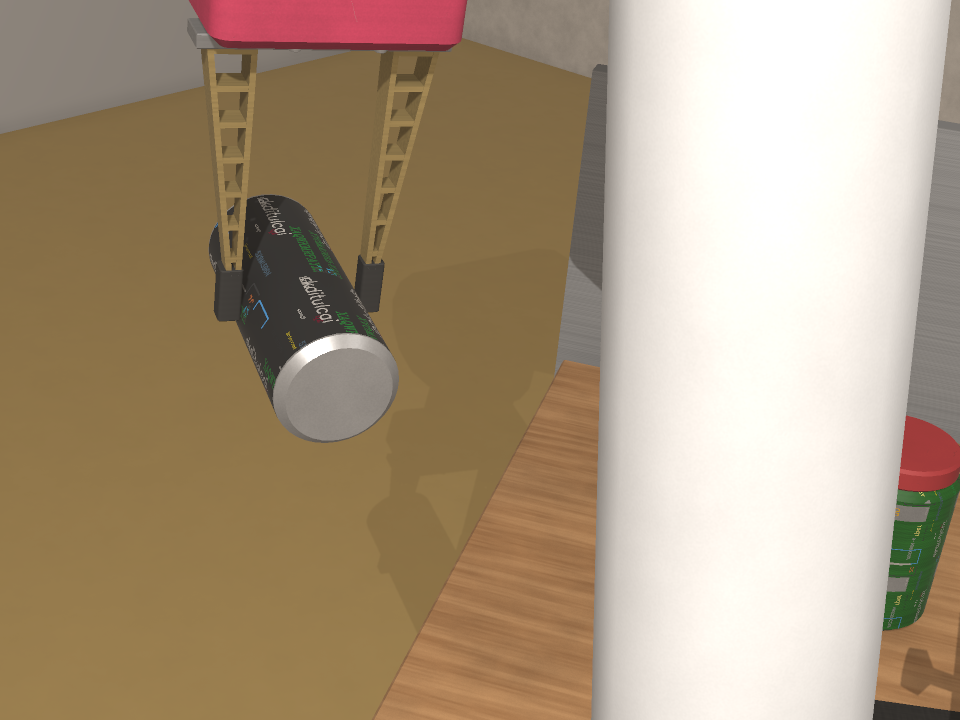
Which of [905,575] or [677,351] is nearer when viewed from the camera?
[677,351]

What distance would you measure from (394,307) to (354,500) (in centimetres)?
68.1

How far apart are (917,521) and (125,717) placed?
1.158m

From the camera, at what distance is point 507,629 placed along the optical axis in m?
0.883

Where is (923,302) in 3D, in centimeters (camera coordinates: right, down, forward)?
(35.6, -4.6, 111.8)

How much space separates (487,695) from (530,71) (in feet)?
11.800

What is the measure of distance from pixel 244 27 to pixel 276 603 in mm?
1509

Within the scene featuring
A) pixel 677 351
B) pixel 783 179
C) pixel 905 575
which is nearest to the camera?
pixel 783 179

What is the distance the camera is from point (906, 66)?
1.032ft

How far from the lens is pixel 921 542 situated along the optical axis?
874 millimetres

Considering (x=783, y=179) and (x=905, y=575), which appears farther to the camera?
(x=905, y=575)

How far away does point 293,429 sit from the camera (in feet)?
1.859

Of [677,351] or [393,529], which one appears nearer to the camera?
[677,351]

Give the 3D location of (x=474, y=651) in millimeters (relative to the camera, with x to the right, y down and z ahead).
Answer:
(-3, 180, 862)

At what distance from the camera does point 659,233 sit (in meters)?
0.335

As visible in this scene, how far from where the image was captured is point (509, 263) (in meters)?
2.998

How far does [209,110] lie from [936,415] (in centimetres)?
79.1

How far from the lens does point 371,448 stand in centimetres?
230.3

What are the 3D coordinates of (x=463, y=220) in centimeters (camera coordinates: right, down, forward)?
(-3.8, -31.9, 318.5)

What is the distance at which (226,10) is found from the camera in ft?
1.649

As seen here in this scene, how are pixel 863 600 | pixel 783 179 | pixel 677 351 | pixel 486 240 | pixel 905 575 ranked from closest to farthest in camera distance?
pixel 783 179
pixel 677 351
pixel 863 600
pixel 905 575
pixel 486 240

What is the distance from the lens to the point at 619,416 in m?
0.363

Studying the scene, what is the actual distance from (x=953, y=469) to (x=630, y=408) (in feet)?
1.860
